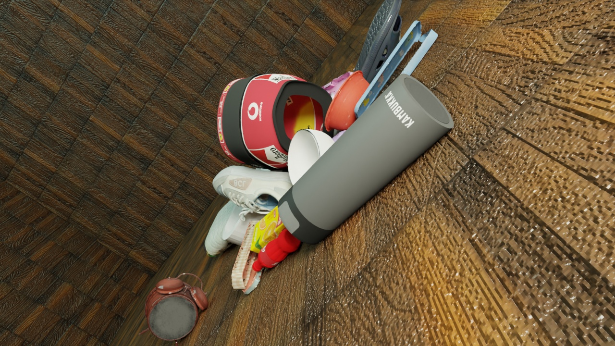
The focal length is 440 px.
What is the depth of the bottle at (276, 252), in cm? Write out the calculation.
Opposite edges: (255, 270), (294, 236)
Real span across the view ~ 8.4 cm
Span in the image = sqrt((294 - 255)**2 + (270 - 236)**2) = 52 px
Depth = focal length * real span / span in the image = 440 * 8.4 / 52 = 71.1 cm
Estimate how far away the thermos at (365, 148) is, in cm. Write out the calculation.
Opposite edges: (433, 93), (292, 234)
Real span across the view ~ 24.8 cm
Span in the image = sqrt((433 - 292)**2 + (234 - 93)**2) = 199 px
Depth = focal length * real span / span in the image = 440 * 24.8 / 199 = 54.8 cm
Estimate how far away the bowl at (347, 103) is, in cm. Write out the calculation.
Opposite edges: (360, 70), (336, 129)
Real span across the view ~ 12.3 cm
Span in the image = sqrt((360 - 336)**2 + (129 - 70)**2) = 64 px
Depth = focal length * real span / span in the image = 440 * 12.3 / 64 = 84.6 cm
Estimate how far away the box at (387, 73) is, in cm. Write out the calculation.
Opposite edges: (421, 26), (356, 117)
Real span across the view ~ 20.5 cm
Span in the image = sqrt((421 - 356)**2 + (117 - 26)**2) = 112 px
Depth = focal length * real span / span in the image = 440 * 20.5 / 112 = 80.5 cm
